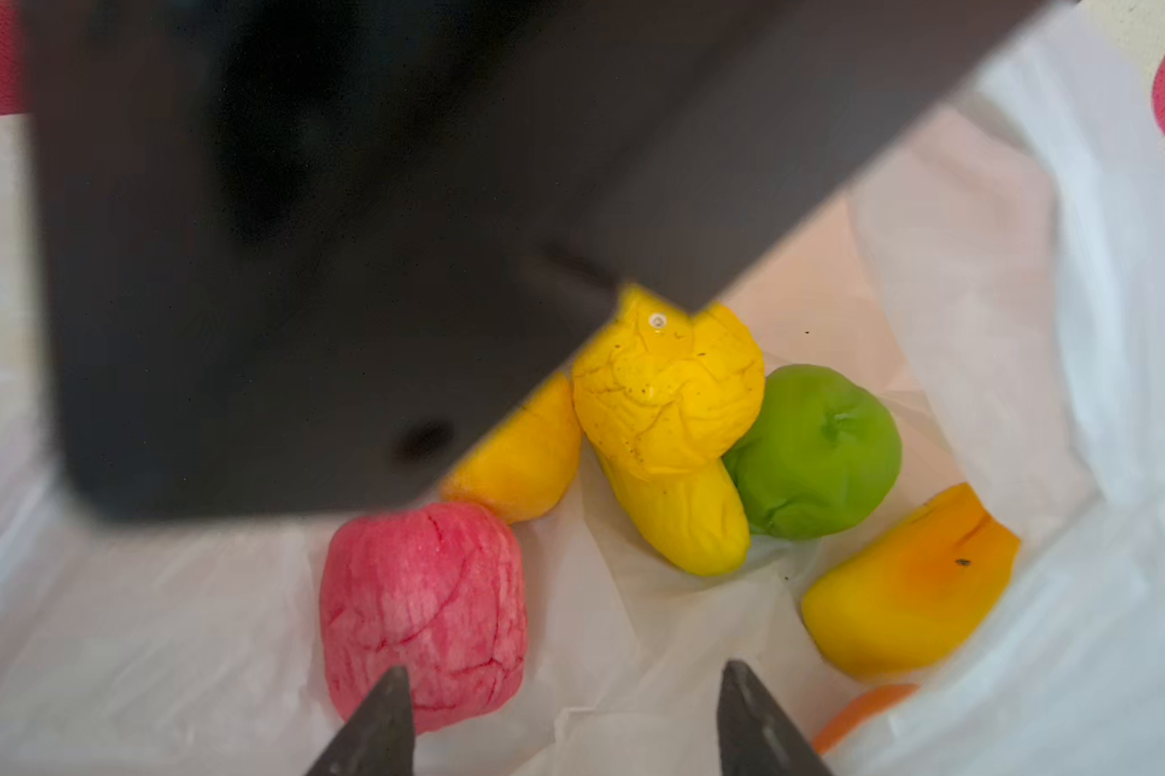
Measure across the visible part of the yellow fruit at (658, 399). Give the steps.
Physical span ~ 6.5 cm
Endpoints: (613, 462), (724, 307)
Span in the image = sqrt((724 - 613)**2 + (462 - 307)**2) = 191 px
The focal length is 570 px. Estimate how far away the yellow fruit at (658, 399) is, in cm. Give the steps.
Depth = focal length * physical span / span in the image = 570 * 6.5 / 191 = 19.4 cm
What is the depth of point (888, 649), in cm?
22.4
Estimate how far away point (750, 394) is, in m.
0.196
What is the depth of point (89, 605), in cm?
19.5
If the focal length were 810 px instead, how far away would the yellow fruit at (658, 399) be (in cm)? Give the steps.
Depth = focal length * physical span / span in the image = 810 * 6.5 / 191 = 27.6 cm
